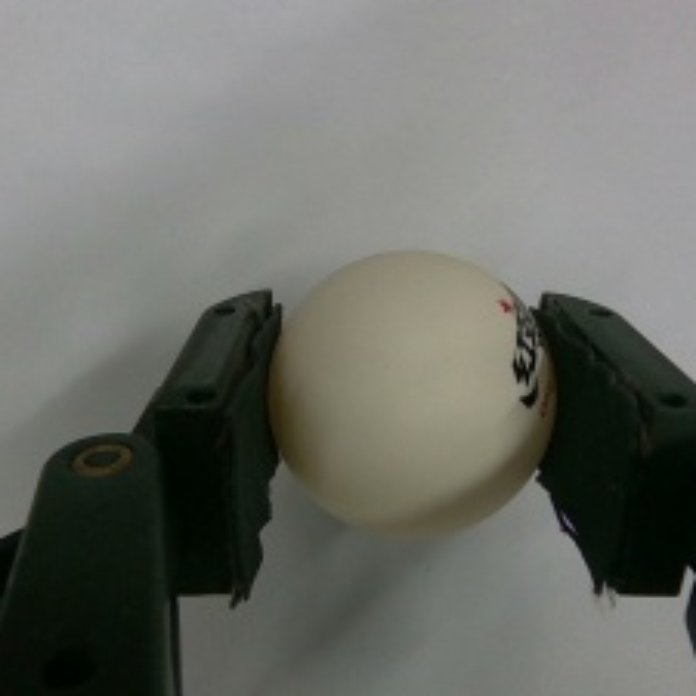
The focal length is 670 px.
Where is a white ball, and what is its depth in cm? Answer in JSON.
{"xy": [412, 382], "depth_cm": 7.2}
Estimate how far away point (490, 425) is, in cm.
7.4
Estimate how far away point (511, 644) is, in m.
0.127
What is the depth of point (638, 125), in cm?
15.0
